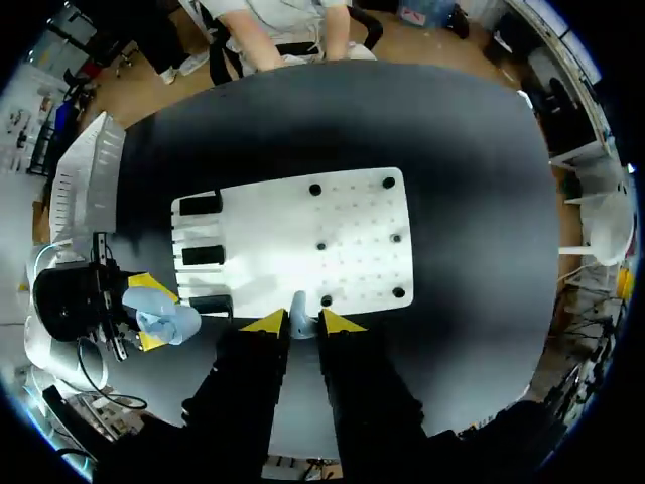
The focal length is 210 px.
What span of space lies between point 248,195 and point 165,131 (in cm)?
21.3

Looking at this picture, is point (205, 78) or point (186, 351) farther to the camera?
point (205, 78)

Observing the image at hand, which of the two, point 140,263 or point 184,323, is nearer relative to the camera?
point 184,323

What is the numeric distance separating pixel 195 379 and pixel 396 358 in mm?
310

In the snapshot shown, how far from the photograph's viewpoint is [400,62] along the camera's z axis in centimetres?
22.4

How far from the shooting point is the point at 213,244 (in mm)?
240

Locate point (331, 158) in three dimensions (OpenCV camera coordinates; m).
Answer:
(0.023, -0.088, 0.234)

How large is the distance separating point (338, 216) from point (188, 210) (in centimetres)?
17.4

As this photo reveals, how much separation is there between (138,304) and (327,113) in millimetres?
273

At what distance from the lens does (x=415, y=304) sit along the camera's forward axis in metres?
0.223

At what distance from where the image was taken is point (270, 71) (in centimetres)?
24.6

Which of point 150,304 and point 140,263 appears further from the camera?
point 140,263

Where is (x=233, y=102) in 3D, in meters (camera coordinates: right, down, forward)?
(-0.112, -0.192, 0.250)

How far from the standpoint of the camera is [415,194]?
0.224 metres

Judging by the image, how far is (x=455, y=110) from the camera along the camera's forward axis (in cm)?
21.7

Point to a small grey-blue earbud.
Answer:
[297,315]

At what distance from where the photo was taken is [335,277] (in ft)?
0.740

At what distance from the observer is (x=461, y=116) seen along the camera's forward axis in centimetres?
21.6
